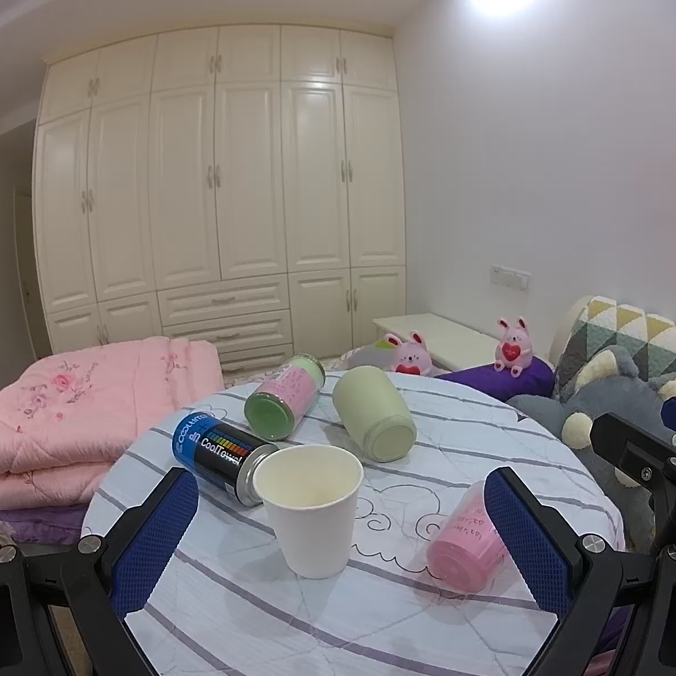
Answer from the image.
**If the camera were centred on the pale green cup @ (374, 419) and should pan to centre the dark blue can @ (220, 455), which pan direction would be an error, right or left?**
Right

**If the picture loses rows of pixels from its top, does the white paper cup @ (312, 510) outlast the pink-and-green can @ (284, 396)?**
Yes

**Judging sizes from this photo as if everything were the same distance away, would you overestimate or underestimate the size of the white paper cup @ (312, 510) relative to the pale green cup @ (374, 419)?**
Overestimate

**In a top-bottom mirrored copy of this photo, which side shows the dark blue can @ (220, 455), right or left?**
Left

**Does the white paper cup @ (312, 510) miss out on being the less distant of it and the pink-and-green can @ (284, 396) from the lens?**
No

